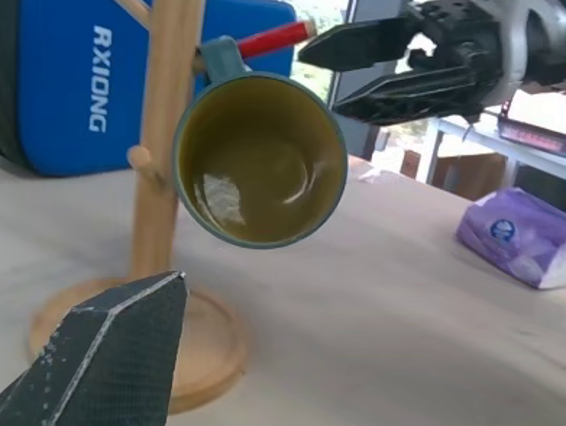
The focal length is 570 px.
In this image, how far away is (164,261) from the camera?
30.5cm

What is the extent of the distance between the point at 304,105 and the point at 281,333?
15.2 centimetres

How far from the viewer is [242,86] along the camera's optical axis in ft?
0.886

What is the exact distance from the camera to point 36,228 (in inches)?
16.68

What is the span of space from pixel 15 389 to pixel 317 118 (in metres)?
0.230

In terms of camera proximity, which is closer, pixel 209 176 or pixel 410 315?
pixel 209 176

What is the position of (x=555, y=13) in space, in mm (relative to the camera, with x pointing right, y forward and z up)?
(154, 322, 113)

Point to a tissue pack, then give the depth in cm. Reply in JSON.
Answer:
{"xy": [518, 235], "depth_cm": 52.1}

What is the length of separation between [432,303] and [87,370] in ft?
1.315

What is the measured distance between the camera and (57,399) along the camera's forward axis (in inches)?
2.44

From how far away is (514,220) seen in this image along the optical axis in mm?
527

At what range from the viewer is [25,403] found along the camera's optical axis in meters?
0.062

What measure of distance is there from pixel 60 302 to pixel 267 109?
16.0cm

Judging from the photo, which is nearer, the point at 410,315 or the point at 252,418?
the point at 252,418

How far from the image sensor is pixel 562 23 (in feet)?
1.062

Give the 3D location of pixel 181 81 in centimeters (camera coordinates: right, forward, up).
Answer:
(-4.4, 26.4, 5.8)

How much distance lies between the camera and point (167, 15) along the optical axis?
250 mm

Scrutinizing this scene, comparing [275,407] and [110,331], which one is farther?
[275,407]
